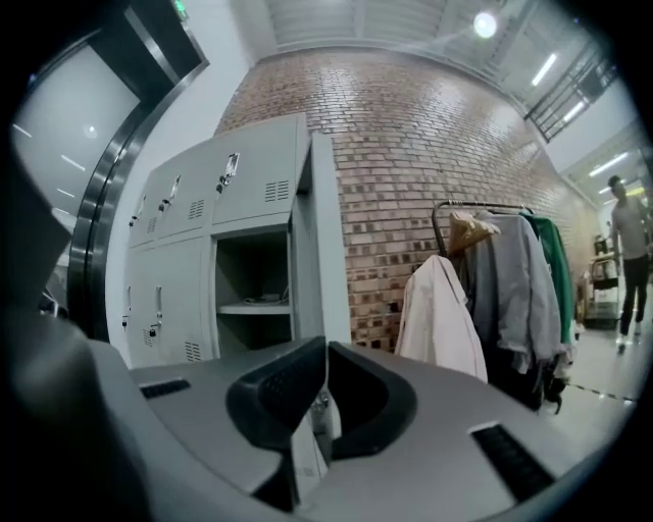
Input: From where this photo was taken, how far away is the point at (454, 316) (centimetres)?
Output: 41.0 centimetres
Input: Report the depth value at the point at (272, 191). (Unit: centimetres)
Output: 38.7 centimetres
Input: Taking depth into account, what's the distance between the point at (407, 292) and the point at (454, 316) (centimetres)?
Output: 19.9 centimetres
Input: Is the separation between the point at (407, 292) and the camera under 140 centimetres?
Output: yep
